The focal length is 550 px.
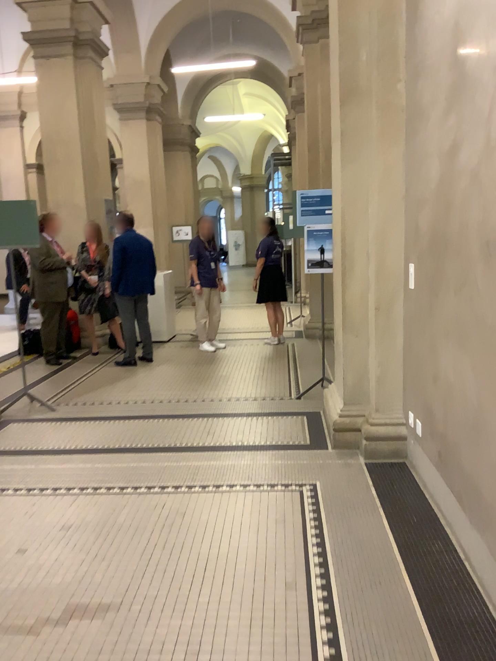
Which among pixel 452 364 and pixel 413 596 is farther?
pixel 452 364

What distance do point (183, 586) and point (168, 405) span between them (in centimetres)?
247

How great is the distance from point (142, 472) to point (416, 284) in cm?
199

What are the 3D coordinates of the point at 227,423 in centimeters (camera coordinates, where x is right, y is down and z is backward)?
(-15, 76, -418)

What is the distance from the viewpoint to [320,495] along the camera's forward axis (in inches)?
119

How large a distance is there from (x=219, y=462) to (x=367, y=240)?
66.9 inches

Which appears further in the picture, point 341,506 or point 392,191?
point 392,191

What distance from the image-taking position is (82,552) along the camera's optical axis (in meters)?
2.56

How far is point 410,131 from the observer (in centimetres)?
300

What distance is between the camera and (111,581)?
2.33m

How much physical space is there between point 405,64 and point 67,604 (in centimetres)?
308

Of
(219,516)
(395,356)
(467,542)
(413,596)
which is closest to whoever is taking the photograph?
(413,596)

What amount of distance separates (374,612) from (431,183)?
191 centimetres

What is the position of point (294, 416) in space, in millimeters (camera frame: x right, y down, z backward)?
(365, 709, -4238)

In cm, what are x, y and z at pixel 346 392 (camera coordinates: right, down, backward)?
(68, 48, -379)

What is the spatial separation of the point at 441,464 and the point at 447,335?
652 mm

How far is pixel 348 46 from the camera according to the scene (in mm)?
3404

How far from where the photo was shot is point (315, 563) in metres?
2.39

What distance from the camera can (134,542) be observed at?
8.65 feet

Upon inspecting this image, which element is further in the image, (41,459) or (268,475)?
(41,459)

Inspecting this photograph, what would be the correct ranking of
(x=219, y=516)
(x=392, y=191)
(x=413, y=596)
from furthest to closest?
(x=392, y=191) → (x=219, y=516) → (x=413, y=596)

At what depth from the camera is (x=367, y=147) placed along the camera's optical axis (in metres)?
3.34

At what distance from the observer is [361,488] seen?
3104 millimetres
